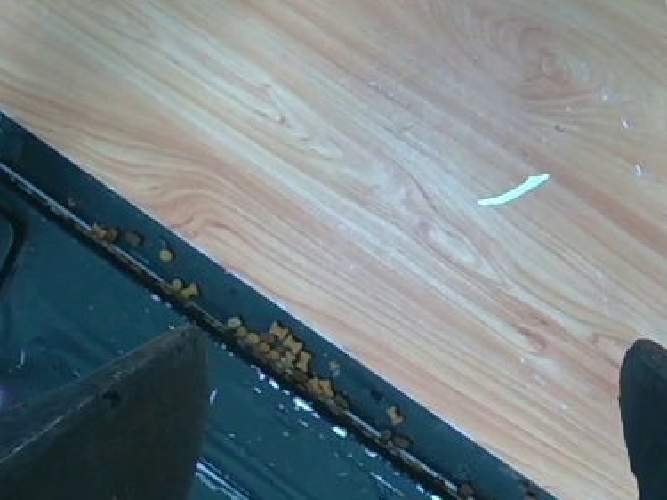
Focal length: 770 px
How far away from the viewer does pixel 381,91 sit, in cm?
About 35.6 cm
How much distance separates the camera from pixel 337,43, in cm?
About 36.2 cm
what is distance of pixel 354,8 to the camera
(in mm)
About 357 mm
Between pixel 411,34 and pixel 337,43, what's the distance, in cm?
About 3.7 cm
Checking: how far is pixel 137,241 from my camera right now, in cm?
About 43.7 cm
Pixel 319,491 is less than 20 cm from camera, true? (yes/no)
No
